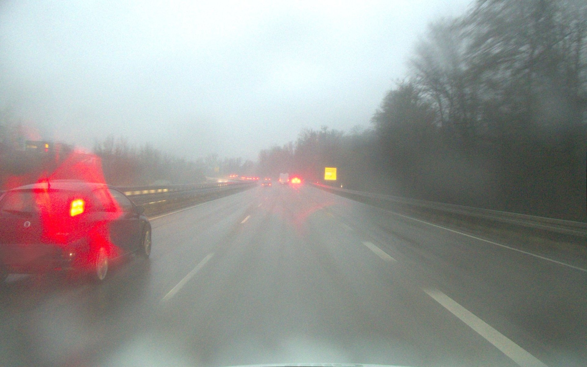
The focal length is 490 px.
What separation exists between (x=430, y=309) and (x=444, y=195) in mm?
28005

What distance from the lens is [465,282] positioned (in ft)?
25.7

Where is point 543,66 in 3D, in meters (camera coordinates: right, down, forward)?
(9.30, -4.11, 18.71)

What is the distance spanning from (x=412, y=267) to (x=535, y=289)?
2238 millimetres

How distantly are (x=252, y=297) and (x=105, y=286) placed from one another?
2134mm

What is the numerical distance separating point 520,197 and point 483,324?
62.0ft

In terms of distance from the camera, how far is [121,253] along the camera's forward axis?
807 cm

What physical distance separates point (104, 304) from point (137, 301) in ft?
1.42

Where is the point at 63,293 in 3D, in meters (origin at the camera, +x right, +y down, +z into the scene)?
(-2.78, 1.27, 5.84)

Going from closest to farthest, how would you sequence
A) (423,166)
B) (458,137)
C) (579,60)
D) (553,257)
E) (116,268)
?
1. (116,268)
2. (553,257)
3. (579,60)
4. (458,137)
5. (423,166)

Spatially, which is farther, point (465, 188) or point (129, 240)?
point (465, 188)

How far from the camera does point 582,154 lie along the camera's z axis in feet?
62.3

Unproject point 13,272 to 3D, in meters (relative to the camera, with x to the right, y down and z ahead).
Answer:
(-3.05, 0.94, 5.30)

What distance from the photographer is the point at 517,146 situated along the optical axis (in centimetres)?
2240

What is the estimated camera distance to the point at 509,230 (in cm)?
1825

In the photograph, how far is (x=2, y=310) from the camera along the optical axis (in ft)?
17.3

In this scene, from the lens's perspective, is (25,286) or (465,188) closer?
(25,286)

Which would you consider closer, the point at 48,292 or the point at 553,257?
the point at 48,292

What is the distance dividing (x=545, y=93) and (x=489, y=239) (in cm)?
798

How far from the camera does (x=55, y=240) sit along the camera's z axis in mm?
5643

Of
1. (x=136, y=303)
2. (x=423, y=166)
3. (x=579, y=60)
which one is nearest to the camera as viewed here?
(x=136, y=303)

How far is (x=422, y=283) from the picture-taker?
778cm

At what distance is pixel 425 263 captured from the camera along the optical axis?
31.7ft
